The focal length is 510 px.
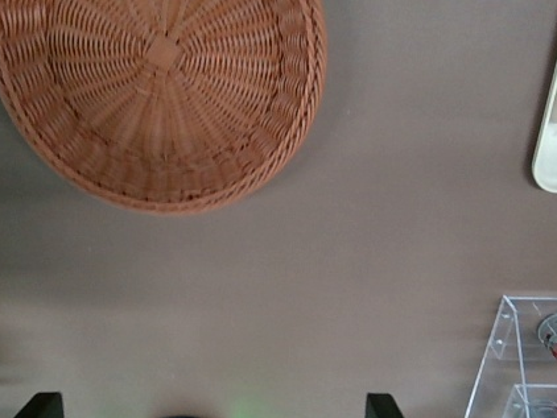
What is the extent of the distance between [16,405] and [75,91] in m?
0.474

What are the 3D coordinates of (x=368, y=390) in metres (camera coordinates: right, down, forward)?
(0.125, 0.252, 0.700)

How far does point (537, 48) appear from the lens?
508 mm

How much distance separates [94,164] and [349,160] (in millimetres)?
264

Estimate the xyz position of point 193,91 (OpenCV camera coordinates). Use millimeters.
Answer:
(-83, -114, 502)

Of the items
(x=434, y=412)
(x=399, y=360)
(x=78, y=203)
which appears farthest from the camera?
(x=434, y=412)

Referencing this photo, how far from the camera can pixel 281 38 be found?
1.567 ft

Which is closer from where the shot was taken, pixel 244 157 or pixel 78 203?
pixel 244 157

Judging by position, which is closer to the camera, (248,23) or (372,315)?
(248,23)

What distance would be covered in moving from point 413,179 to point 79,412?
0.556m

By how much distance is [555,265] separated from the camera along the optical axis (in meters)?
0.617

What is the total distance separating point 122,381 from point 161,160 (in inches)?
13.36

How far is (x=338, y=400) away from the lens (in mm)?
706

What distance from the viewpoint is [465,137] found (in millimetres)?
545

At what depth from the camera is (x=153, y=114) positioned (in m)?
0.510

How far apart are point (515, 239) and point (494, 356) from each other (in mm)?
178

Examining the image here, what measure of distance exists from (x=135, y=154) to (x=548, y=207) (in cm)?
45.6

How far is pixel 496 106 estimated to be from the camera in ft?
1.743

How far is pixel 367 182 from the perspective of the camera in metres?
0.563

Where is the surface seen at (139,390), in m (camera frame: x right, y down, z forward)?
(-0.194, 0.253, 0.689)

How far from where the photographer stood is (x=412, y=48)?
1.653 ft

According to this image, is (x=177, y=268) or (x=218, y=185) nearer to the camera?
(x=218, y=185)

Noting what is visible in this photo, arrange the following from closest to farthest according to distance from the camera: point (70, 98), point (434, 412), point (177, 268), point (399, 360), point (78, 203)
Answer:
1. point (70, 98)
2. point (78, 203)
3. point (177, 268)
4. point (399, 360)
5. point (434, 412)
